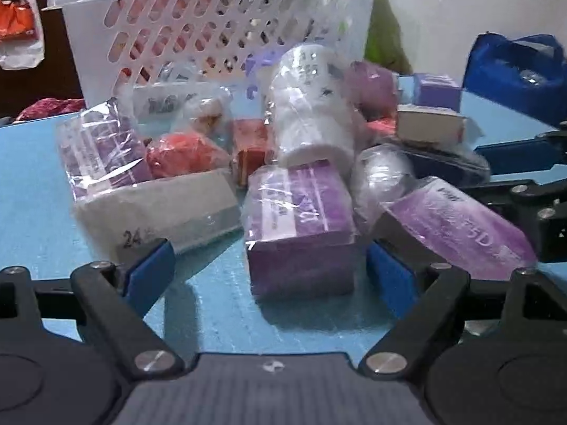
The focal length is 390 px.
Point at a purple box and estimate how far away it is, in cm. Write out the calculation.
Position in the image: (300, 234)
Opposite edges: (245, 237), (353, 225)
Size in the image = √((353 - 245)² + (237 - 225)²) = 109 px
Real size ≈ 3.9 cm
Distance = focal length × real size / size in the image = 390 × 3.9 / 109 = 14.0 cm
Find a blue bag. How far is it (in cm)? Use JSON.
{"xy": [551, 94], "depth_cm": 55.2}
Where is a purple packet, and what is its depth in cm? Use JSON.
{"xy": [101, 149], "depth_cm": 19.0}
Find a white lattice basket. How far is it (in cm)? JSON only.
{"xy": [133, 26], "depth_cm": 26.0}
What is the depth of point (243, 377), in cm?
5.4
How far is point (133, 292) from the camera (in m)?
0.104
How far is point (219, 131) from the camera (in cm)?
24.6
